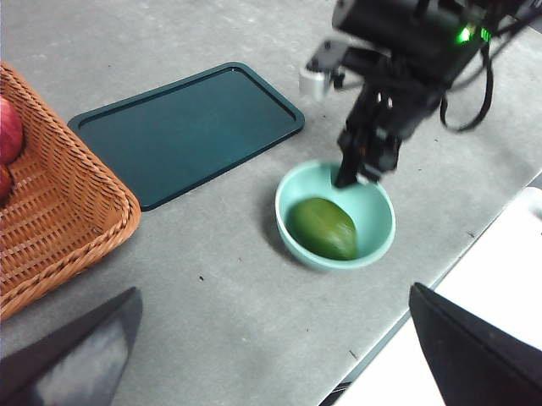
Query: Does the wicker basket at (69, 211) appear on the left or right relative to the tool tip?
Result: left
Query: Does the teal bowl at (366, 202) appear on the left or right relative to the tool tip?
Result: right
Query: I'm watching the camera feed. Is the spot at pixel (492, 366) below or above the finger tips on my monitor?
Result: below
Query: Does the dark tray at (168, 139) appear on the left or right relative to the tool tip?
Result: left
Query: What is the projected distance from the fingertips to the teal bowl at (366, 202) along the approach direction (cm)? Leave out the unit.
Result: 28.1
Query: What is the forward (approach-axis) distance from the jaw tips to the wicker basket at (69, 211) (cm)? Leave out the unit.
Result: 25.4
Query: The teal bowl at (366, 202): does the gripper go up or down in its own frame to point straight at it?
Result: down
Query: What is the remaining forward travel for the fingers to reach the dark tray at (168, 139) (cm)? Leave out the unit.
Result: 37.0
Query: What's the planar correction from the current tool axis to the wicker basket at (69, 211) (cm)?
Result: left 20.9 / down 7.2
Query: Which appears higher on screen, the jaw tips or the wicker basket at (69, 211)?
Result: the wicker basket at (69, 211)
